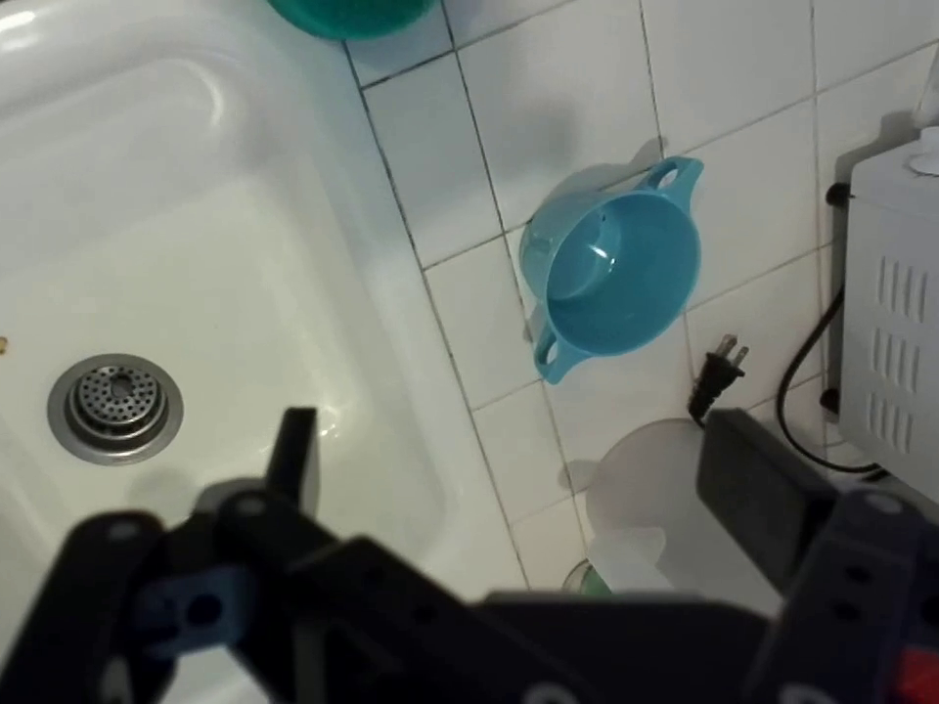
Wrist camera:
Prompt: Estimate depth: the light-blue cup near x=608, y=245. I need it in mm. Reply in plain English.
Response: The light-blue cup near x=608, y=245 sits 456mm from the camera.

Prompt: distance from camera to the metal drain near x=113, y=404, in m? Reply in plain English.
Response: Looking through the camera, the metal drain near x=113, y=404 is about 0.632m away.

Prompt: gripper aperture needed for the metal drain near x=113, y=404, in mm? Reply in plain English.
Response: The breadth of the metal drain near x=113, y=404 is about 112mm.

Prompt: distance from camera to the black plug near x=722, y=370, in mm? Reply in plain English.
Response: The depth of the black plug near x=722, y=370 is 518mm.

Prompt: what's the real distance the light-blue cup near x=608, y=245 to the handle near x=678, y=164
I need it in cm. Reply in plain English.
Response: The real-world distance between the light-blue cup near x=608, y=245 and the handle near x=678, y=164 is approximately 7.6cm.

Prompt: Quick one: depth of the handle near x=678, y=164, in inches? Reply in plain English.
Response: The camera sees the handle near x=678, y=164 at a depth of 15.4in.

